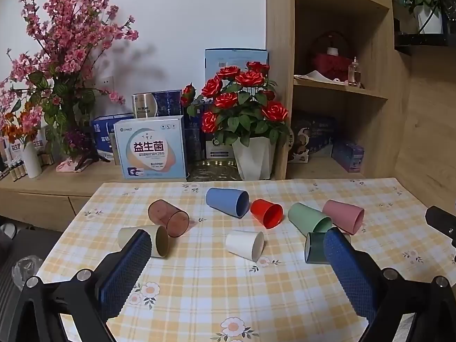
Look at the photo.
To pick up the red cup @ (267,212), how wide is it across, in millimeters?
Close to 86 millimeters.
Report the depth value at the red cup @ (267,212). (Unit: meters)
0.543 meters or so.
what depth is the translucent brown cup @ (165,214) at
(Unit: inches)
About 18.6 inches from the camera.
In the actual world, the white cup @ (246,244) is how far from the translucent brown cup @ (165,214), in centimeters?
Just about 20.2 centimeters.
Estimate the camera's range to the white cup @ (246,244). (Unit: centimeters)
The white cup @ (246,244) sits about 40.4 centimeters away.
